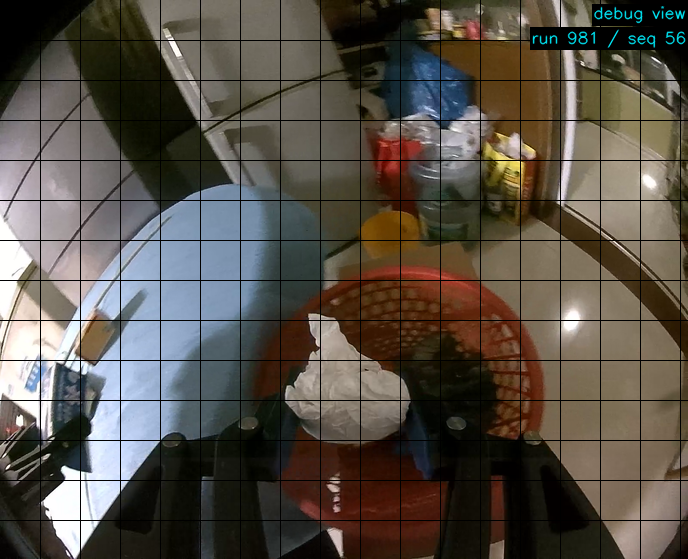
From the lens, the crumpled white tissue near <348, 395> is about 0.089 meters away.
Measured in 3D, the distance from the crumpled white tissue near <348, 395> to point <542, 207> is 1.263 meters.
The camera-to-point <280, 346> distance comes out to 0.230 meters.
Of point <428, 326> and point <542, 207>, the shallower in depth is point <428, 326>.
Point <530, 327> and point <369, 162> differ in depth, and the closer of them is point <530, 327>.
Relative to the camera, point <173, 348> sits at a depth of 0.220 meters.
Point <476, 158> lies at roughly 0.728 meters from the camera.
